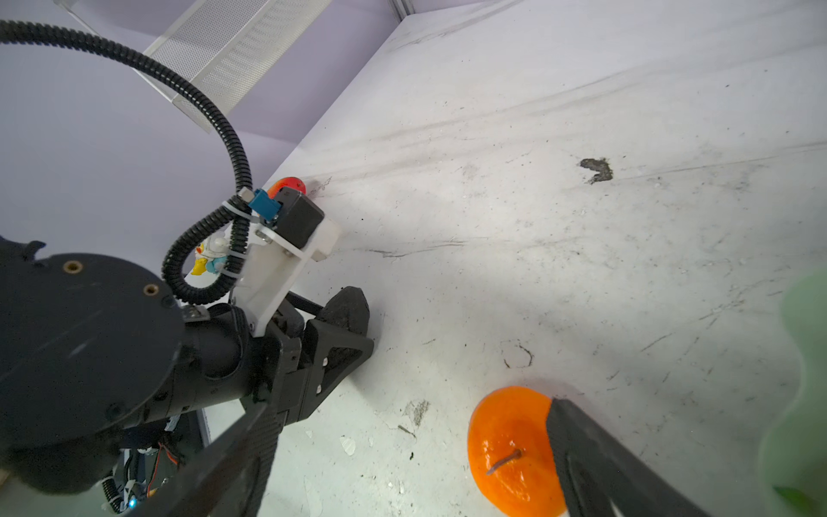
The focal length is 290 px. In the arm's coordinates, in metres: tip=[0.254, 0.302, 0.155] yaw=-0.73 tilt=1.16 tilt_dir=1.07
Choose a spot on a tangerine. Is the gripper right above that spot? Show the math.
Tangerine: pixel (510, 452)
Spot straight below the gripper: (485, 440)
Error right in the picture ~ 0.013 m
Error up in the picture ~ -0.006 m
Picture right, in the arm's axes = (cos(yaw), sin(yaw)) = (cos(-0.73), sin(-0.73)) = (0.745, -0.667)
Picture up, in the arm's axes = (-sin(yaw), cos(yaw)) = (0.667, 0.745)
Move = error right * picture right + error up * picture up = 0.013 * (0.745, -0.667) + (-0.006) * (0.667, 0.745) = (0.006, -0.013) m
Target = tip + move = (0.254, 0.302) + (0.006, -0.013) = (0.260, 0.289) m
Length of the move = sqrt(0.006**2 + (-0.013)**2) = 0.014 m
Lined up (within 0.02 m)? 0.014 < 0.02, so yes
